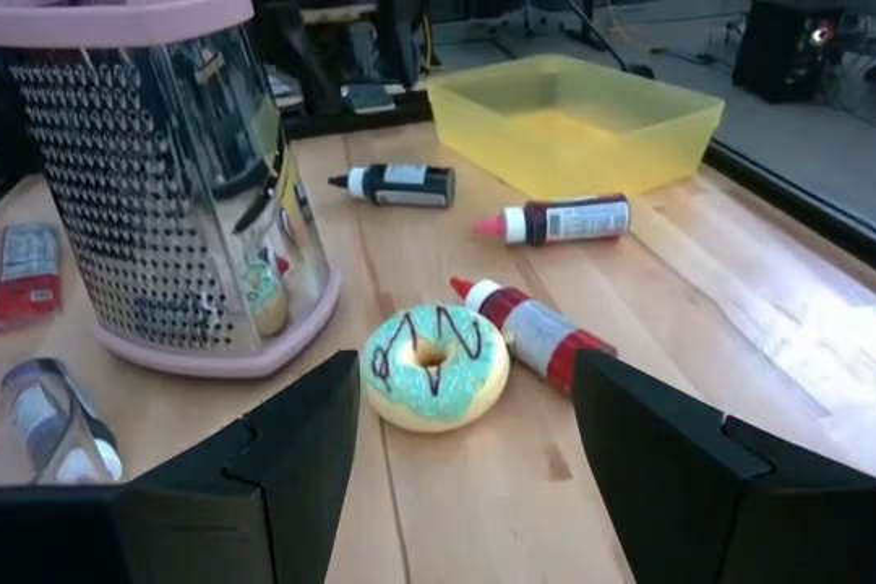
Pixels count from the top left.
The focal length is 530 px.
The bottle near (416, 185) is located 379 mm from the end effector's fingertips.
The left/right displacement of the frosted donut near (433, 359) relative to the tool tip is 8 mm to the left.
The camera is separated from the frosted donut near (433, 359) by 301 mm.
